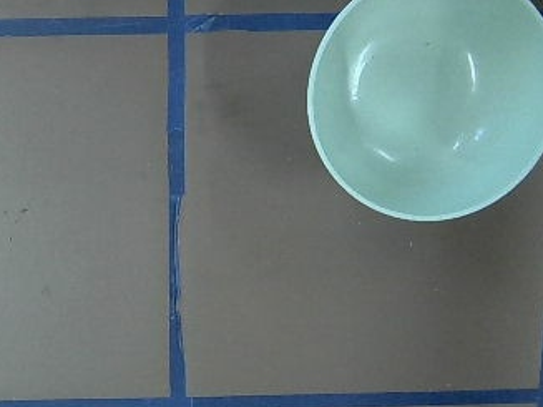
Along the camera's viewing axis, point (122, 180) is 463 mm out.
Point (510, 364) and point (435, 296) are 70 mm apart.
The Euclidean distance from point (175, 361) to point (407, 361) measures 149 mm.
The camera sees point (175, 361) at a depth of 493 mm.
The straight-line distance between point (122, 180) and point (141, 394) is 141 mm.
Point (407, 361) is at a depth of 514 mm.
